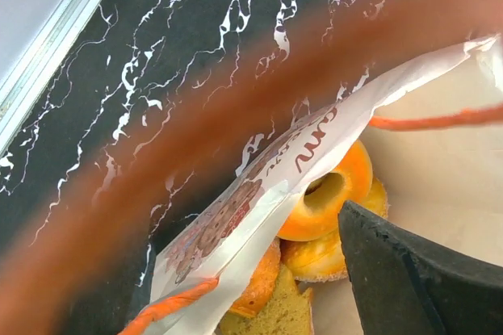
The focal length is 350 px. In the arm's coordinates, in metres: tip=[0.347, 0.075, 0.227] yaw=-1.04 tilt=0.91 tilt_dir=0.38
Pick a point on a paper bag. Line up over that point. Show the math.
Paper bag: at (491, 186)
Spot straight below the gripper: (241, 205)
Error right in the picture ~ 0.152 m
Error up in the picture ~ 0.006 m
Picture right, in the arm's axes = (cos(yaw), sin(yaw)) = (cos(-1.04), sin(-1.04)) = (0.506, -0.862)
Picture up, in the arm's axes = (-sin(yaw), cos(yaw)) = (0.862, 0.506)
Move = error right * picture right + error up * picture up = 0.152 * (0.506, -0.862) + 0.006 * (0.862, 0.506) = (0.082, -0.128) m
Target = tip + move = (0.347, 0.075) + (0.082, -0.128) = (0.429, -0.053) m
Length of the move = sqrt(0.082**2 + (-0.128)**2) = 0.152 m
Already lined up (within 0.02 m)? 0.152 >= 0.02, so no
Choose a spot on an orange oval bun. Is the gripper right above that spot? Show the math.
Orange oval bun: at (344, 186)
Spot straight below the gripper: (241, 205)
Error right in the picture ~ 0.093 m
Error up in the picture ~ 0.003 m
Picture right, in the arm's axes = (cos(yaw), sin(yaw)) = (cos(-1.04), sin(-1.04)) = (0.506, -0.862)
Picture up, in the arm's axes = (-sin(yaw), cos(yaw)) = (0.862, 0.506)
Move = error right * picture right + error up * picture up = 0.093 * (0.506, -0.862) + 0.003 * (0.862, 0.506) = (0.050, -0.079) m
Target = tip + move = (0.347, 0.075) + (0.050, -0.079) = (0.397, -0.004) m
Length of the move = sqrt(0.050**2 + (-0.079)**2) = 0.093 m
Lined up (within 0.02 m)? 0.093 >= 0.02, so no
